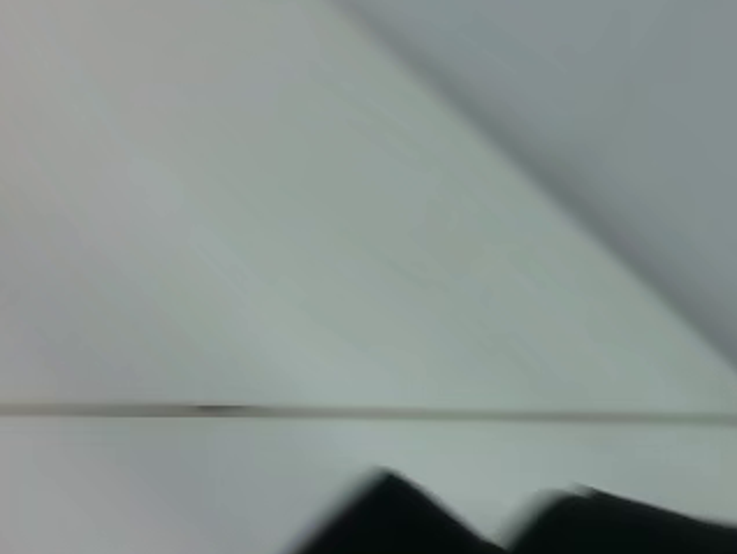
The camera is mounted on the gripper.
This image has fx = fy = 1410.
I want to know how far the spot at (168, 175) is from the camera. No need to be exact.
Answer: The depth is 58 cm.
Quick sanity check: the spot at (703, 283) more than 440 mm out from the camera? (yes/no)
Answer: yes
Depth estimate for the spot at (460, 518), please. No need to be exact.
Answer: The depth is 47 cm.
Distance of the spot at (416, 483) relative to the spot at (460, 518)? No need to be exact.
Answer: Approximately 2 cm.
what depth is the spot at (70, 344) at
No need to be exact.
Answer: 43 cm.
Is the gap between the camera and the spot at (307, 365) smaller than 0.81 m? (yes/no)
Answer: yes
